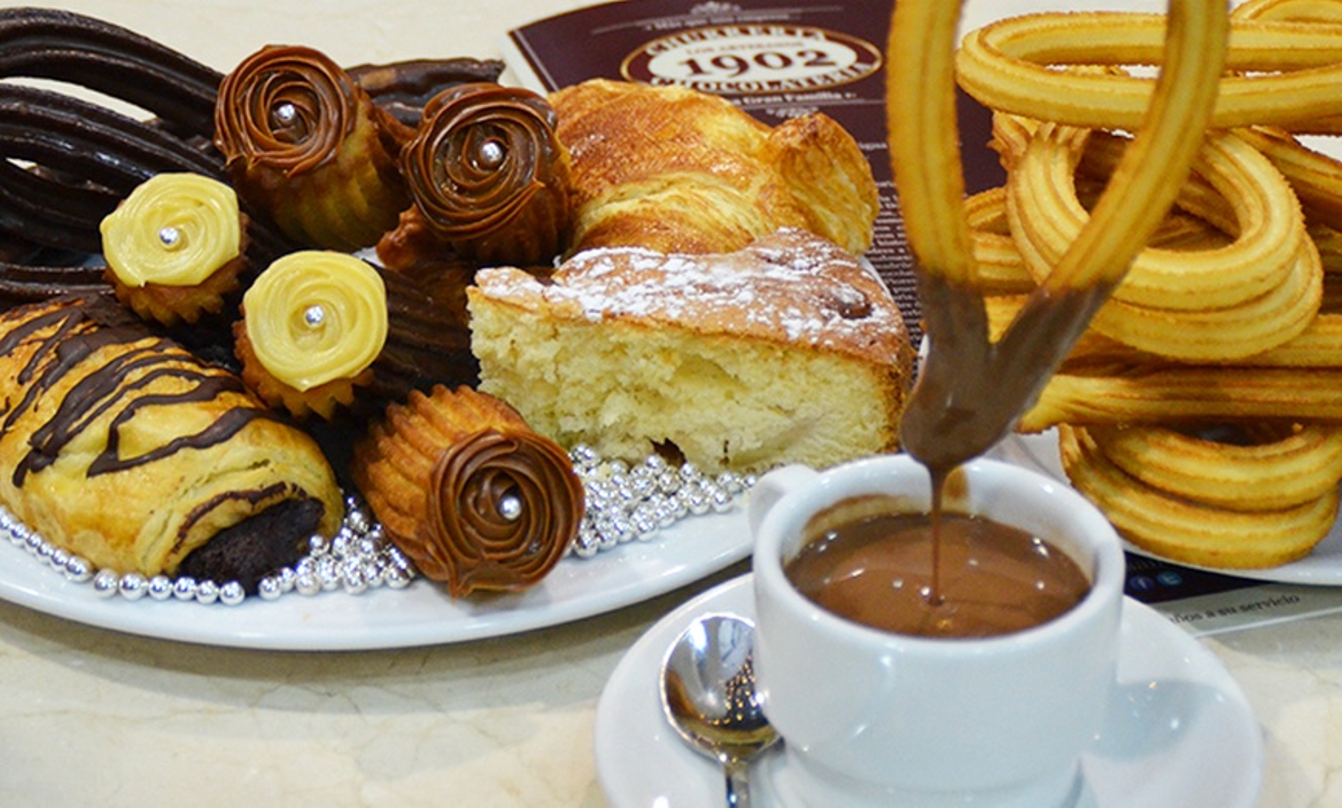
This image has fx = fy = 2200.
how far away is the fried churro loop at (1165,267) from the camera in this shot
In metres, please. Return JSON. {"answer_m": 0.513}
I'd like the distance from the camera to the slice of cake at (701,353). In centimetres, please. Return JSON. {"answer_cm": 56.6}
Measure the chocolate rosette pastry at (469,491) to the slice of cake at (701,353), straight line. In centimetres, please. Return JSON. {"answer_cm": 8.0}
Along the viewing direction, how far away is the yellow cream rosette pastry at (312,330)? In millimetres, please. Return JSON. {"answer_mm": 546}
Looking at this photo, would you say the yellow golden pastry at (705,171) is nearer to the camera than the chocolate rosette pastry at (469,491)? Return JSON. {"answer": false}
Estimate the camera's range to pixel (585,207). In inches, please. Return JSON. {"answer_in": 25.4}
